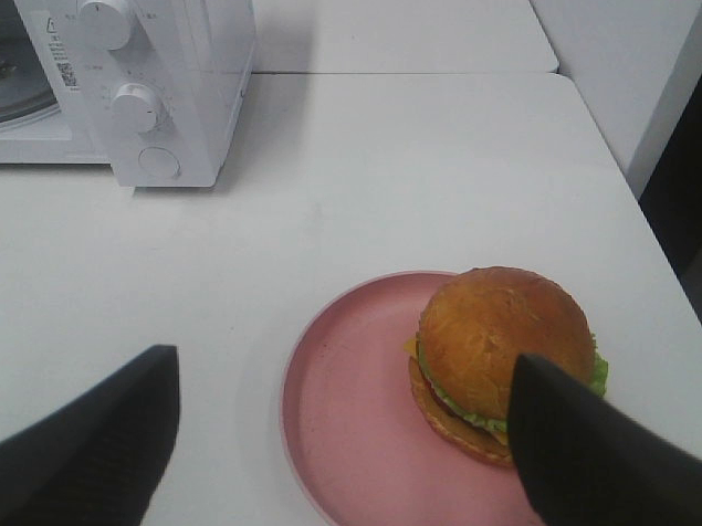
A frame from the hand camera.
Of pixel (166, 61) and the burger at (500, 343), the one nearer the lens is the burger at (500, 343).
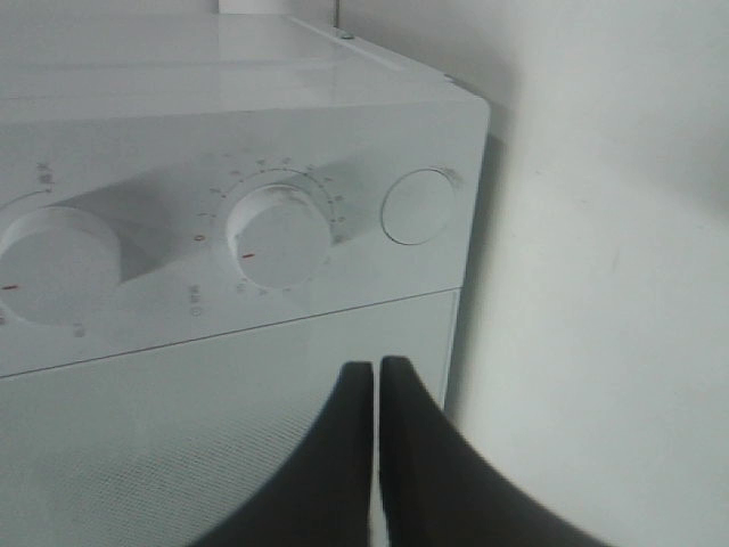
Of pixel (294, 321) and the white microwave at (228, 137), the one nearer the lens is the white microwave at (228, 137).
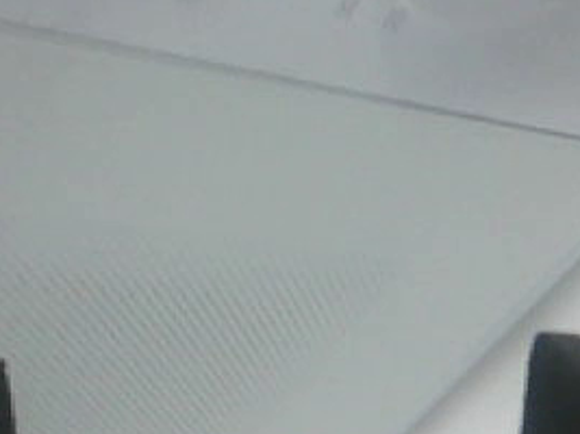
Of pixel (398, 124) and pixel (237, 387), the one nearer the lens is pixel (398, 124).
